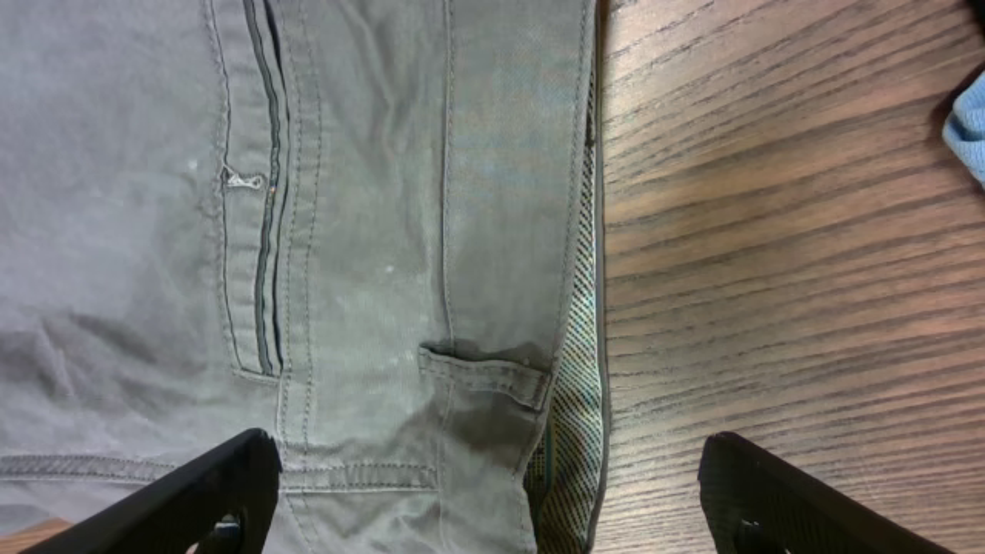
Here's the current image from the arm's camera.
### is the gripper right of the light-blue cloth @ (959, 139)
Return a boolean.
False

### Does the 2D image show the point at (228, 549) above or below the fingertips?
In the 2D image, the point at (228, 549) is below the fingertips.

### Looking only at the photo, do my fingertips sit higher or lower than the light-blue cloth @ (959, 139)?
In the photo, the fingertips appear lower than the light-blue cloth @ (959, 139).

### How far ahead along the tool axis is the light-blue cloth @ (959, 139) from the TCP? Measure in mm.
The light-blue cloth @ (959, 139): 53 millimetres.

